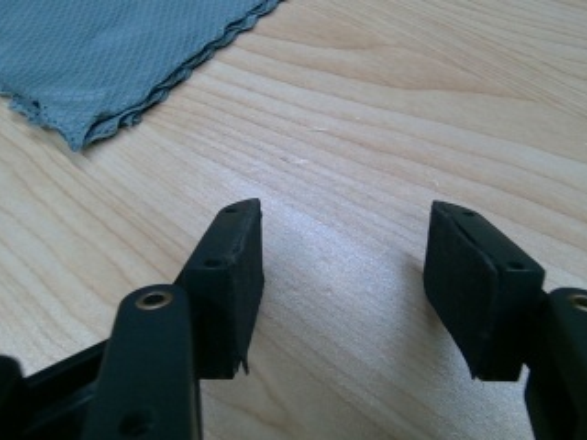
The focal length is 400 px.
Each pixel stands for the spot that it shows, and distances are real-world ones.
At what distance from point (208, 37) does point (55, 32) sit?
0.063 metres

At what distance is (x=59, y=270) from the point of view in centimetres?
11.4

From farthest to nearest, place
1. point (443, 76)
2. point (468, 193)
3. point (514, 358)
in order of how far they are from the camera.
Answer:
point (443, 76), point (468, 193), point (514, 358)

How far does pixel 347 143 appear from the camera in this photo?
132 mm

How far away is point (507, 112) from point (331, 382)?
11.0 cm

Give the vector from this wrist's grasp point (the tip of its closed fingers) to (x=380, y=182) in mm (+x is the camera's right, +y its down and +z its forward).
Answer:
(13, -18, 12)

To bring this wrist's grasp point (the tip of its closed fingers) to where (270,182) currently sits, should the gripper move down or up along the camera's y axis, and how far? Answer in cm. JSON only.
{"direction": "up", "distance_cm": 1.8}

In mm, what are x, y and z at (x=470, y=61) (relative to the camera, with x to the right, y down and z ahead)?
(69, -62, 151)

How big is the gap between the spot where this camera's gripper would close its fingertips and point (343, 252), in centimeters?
0.3

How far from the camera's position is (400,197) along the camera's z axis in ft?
0.398

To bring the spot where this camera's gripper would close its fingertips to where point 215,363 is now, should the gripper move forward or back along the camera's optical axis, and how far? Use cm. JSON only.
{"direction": "back", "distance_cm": 3.7}

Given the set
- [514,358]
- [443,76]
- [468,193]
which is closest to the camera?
[514,358]

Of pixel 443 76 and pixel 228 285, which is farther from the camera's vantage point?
pixel 443 76

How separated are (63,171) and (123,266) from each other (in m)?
0.042

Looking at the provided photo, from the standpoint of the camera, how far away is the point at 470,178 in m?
0.124

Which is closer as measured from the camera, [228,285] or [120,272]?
[228,285]

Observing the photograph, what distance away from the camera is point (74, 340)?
10.4 cm

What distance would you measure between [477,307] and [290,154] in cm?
7.9

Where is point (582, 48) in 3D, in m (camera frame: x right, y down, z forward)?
(0.116, -0.069, 0.153)

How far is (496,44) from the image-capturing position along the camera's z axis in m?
0.156

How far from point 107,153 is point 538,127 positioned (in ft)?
0.480

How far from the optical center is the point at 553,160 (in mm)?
126

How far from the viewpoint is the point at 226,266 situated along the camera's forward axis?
0.069 metres

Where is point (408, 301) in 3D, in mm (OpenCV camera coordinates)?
(31, 22, 105)

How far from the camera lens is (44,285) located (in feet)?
0.366

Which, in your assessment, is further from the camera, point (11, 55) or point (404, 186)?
point (11, 55)

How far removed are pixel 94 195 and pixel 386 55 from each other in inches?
4.57
